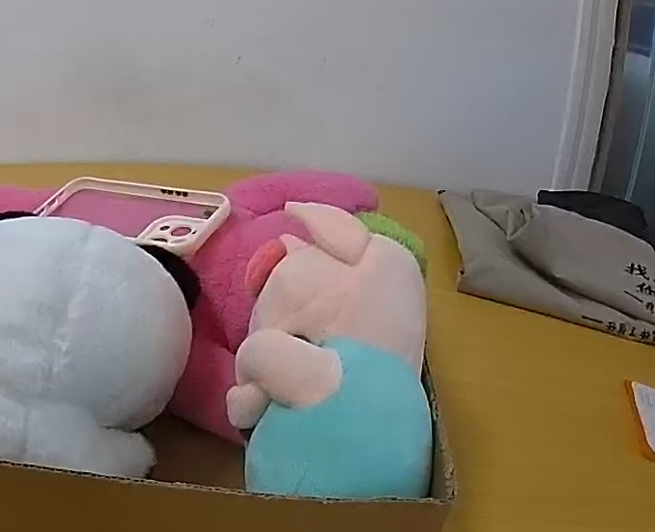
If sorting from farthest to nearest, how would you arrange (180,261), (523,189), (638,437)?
(523,189), (638,437), (180,261)

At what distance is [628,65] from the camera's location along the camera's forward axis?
888mm

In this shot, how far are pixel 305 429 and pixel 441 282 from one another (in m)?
0.427

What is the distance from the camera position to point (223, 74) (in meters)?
0.901

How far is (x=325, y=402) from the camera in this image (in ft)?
0.844

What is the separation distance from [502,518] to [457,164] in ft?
2.373

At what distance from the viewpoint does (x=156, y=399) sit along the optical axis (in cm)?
30.3

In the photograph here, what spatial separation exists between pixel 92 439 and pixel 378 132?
0.777m

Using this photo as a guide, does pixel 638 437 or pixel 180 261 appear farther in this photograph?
pixel 638 437

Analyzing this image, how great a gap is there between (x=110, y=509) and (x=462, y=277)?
48.1 cm

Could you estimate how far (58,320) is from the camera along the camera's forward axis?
25.5 cm

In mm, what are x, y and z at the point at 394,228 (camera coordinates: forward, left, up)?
(347, -39, 23)

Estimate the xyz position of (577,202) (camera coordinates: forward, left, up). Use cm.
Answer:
(85.3, -38.3, 11.3)

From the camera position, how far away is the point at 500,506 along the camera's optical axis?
0.353 meters

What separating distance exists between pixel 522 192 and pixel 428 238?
0.319 meters

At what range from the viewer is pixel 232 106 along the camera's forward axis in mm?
923

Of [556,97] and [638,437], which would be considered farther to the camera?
[556,97]

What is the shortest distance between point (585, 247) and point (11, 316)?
658 millimetres

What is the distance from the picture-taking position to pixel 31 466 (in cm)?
21.7

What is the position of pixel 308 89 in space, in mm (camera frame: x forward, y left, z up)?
(919, 19, 282)

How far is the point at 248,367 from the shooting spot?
280 millimetres

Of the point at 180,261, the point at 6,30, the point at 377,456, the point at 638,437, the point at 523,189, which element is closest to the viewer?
the point at 377,456

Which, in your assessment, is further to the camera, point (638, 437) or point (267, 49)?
point (267, 49)
